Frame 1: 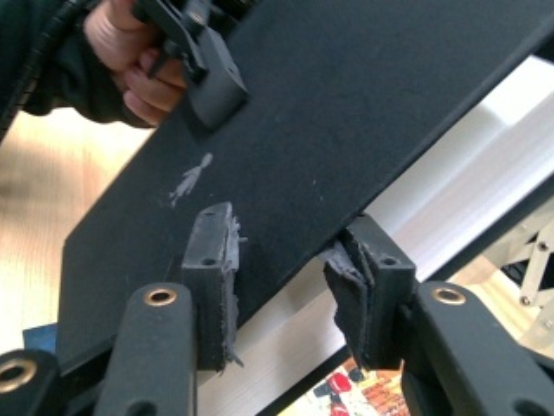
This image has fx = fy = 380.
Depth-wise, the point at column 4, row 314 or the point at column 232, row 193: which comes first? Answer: the point at column 232, row 193
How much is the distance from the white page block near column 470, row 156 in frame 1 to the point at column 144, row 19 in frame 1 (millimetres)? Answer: roughly 190 mm
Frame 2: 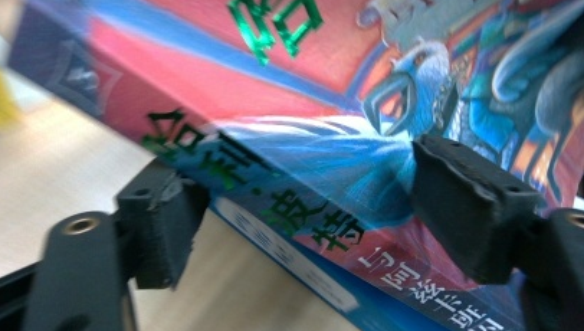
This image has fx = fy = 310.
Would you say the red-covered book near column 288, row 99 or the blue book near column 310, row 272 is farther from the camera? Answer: the blue book
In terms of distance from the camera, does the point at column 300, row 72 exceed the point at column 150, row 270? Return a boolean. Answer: true
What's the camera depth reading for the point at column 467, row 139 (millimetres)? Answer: roughly 145 mm
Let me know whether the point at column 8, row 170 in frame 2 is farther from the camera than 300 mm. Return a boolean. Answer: false
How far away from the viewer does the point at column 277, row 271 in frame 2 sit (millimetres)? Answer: roughly 168 mm
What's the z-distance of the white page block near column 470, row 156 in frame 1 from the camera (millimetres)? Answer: roughly 114 mm
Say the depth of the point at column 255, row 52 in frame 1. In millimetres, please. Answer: roughly 187 mm
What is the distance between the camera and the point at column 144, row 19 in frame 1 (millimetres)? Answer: roughly 212 mm
